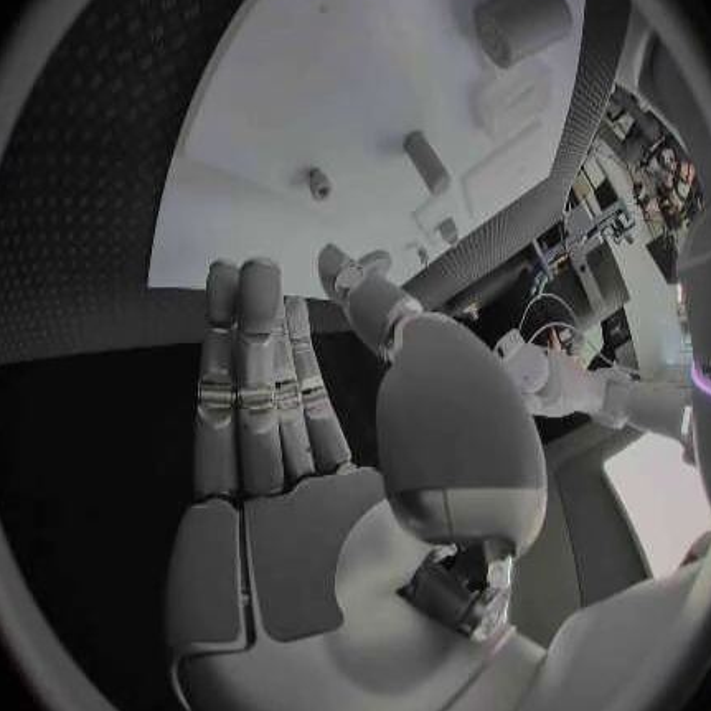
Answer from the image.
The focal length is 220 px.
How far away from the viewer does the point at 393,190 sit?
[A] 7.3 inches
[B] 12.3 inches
[A]

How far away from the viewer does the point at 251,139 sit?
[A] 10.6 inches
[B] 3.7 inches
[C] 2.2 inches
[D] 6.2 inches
[B]

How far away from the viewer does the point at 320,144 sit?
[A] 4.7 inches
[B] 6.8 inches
[A]

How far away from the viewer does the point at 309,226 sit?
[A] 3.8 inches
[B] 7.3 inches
[B]

